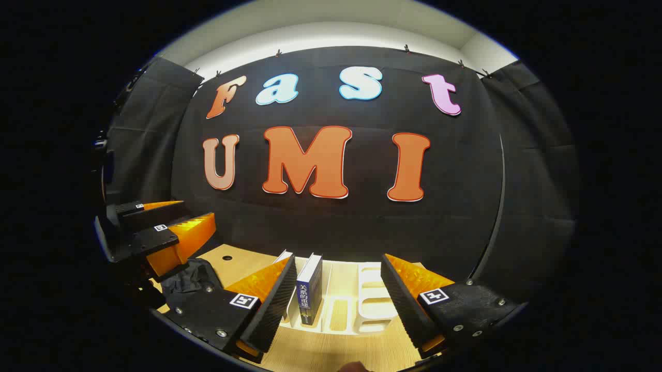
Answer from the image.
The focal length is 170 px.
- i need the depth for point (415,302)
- Around 0.065 meters.
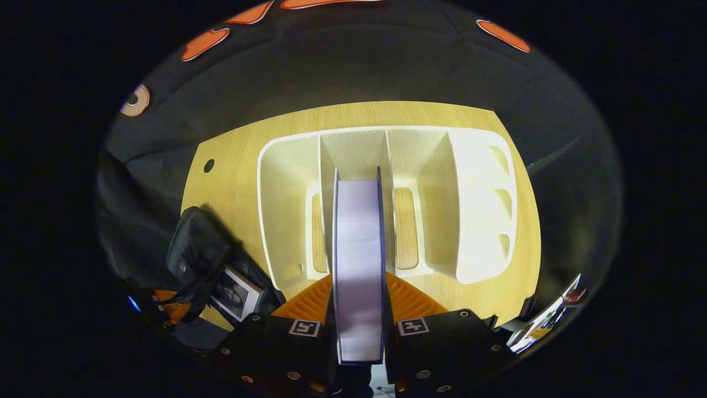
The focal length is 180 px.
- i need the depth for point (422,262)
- Around 0.311 meters.
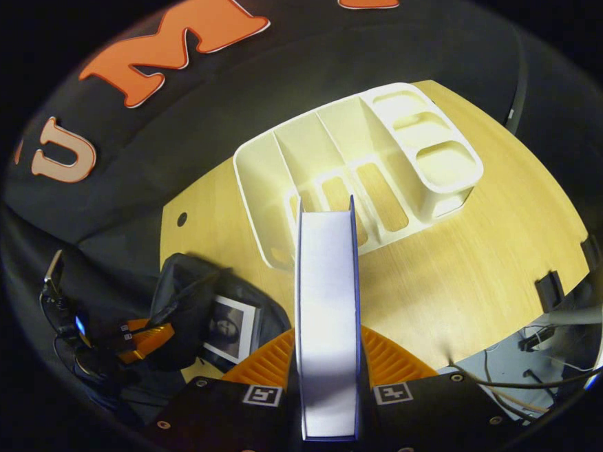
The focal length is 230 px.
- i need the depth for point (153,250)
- Around 0.901 meters.
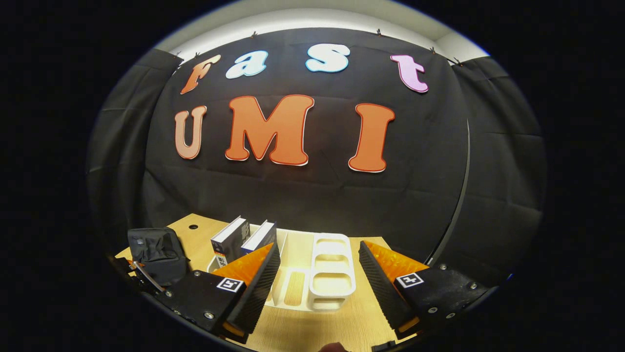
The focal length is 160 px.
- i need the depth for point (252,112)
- Around 0.535 meters.
